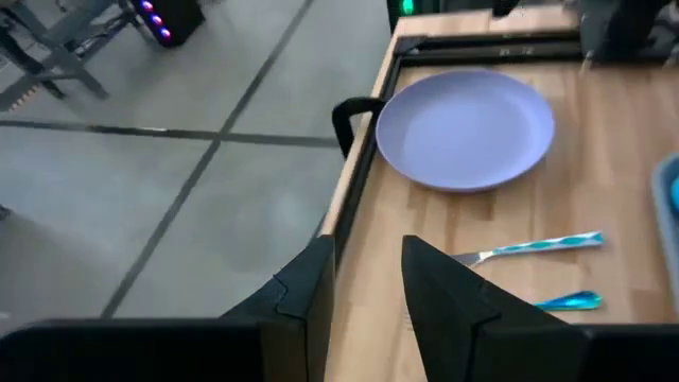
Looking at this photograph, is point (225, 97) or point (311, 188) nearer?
point (311, 188)

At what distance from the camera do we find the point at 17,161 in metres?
2.505

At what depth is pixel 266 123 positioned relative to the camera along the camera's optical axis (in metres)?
2.094

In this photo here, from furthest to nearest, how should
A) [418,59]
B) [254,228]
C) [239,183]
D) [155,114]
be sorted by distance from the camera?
[155,114], [239,183], [254,228], [418,59]

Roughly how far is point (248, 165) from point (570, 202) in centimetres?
168.6

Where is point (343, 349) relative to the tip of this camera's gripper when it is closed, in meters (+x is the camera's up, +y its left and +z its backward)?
(-0.161, 0.009, -0.285)

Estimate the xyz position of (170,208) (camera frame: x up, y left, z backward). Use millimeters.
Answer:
(-83, 929, -1849)

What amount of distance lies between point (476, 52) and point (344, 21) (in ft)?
7.522

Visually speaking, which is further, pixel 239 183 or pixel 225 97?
pixel 225 97

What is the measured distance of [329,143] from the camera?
1.858 m

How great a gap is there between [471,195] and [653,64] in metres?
0.380

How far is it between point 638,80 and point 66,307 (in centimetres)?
220.6

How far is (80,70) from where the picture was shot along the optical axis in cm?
250.9

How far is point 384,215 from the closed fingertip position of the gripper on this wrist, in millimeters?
384

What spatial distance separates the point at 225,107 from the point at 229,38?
981mm

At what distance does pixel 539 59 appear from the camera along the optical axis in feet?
1.976

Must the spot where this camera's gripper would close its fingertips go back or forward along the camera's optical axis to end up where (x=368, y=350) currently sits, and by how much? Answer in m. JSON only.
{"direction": "forward", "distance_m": 0.278}

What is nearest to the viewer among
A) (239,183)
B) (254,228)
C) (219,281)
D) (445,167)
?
(445,167)

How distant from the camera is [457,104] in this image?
1.921ft

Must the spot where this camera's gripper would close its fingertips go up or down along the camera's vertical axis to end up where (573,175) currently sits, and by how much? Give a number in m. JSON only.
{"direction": "up", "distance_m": 0.043}

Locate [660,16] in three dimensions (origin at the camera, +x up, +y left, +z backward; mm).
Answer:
(288, -519, -556)

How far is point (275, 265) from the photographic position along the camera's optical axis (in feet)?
4.871

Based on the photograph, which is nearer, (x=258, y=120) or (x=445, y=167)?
(x=445, y=167)

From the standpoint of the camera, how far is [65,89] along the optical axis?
2.937 metres

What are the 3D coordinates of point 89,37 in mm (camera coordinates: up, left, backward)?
(1196, 1941, -2610)

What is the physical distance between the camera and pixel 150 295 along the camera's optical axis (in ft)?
5.067

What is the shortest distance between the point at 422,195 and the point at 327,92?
1774 millimetres
